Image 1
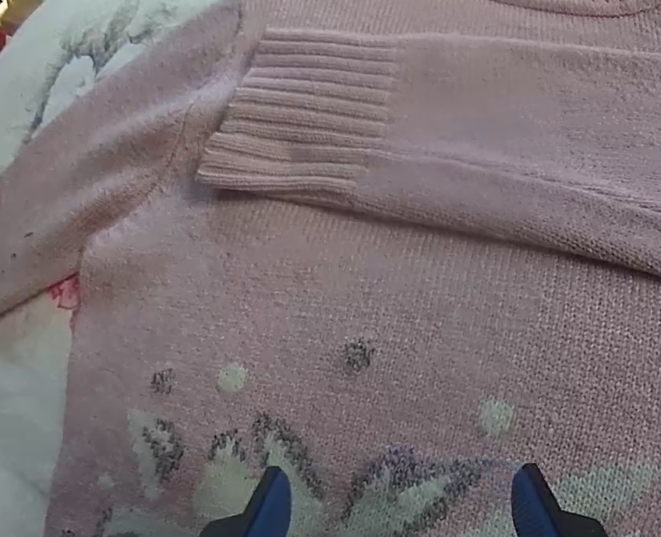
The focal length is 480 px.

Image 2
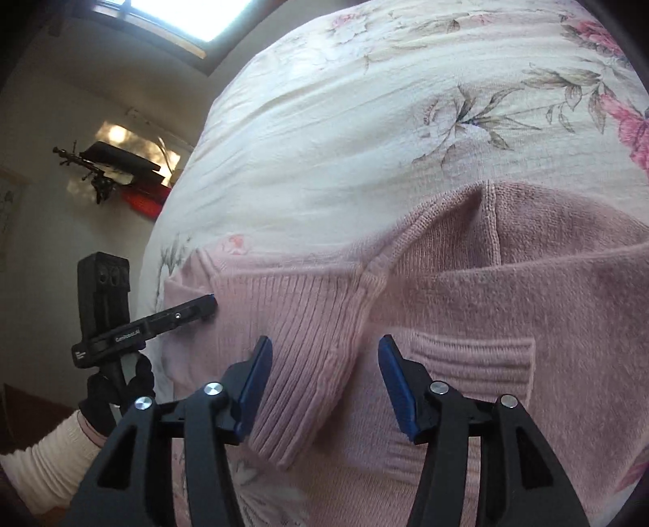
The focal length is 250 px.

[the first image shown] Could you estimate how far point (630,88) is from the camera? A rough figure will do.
~17 centimeters
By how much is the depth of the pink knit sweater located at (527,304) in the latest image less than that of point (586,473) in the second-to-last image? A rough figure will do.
4 centimeters
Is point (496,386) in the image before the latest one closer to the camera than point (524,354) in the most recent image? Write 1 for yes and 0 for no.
0
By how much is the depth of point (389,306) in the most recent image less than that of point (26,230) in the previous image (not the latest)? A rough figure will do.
12 centimeters
